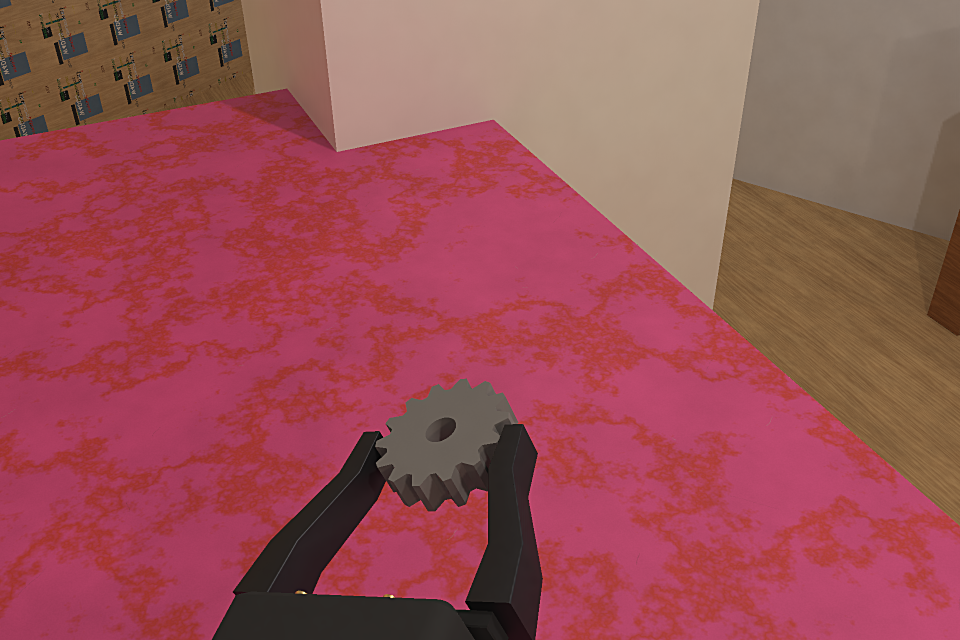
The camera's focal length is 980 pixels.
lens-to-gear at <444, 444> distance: 0.369 metres.
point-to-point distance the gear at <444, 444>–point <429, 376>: 0.273 metres.
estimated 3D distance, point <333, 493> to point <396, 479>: 0.025 metres.
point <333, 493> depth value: 0.369 metres.
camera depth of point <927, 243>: 2.282 metres.
